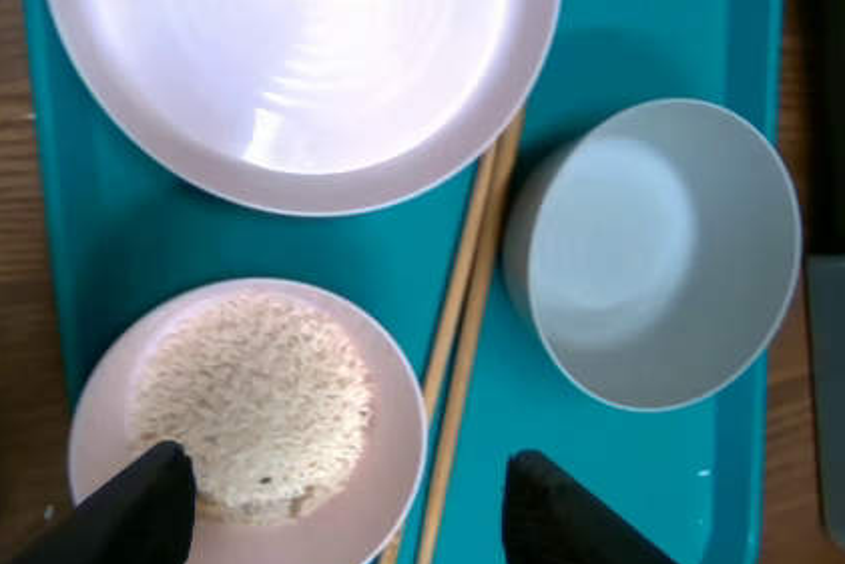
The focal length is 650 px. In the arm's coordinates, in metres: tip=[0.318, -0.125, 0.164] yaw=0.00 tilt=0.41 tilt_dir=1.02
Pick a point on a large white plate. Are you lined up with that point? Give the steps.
Large white plate: at (306, 23)
Spot straight below the gripper: (259, 295)
Offset right in the picture ≈ 0.020 m
Offset up in the picture ≈ 0.101 m
Picture right, in the arm's axes = (cos(yaw), sin(yaw)) = (cos(0.00), sin(0.00)) = (1.000, 0.000)
Picture up, in the arm's axes = (-sin(yaw), cos(yaw)) = (0.000, 1.000)
Move = offset right × picture right + offset up × picture up = 0.020 × (1.000, 0.000) + 0.101 × (0.000, 1.000) = (0.020, 0.101) m
New position = tip + move = (0.318, -0.125) + (0.020, 0.101) = (0.338, -0.024) m
Length of the move = √(0.020² + 0.101²) = 0.103 m
Lined up (within 0.02 m)? 0.103 ≥ 0.02, so no
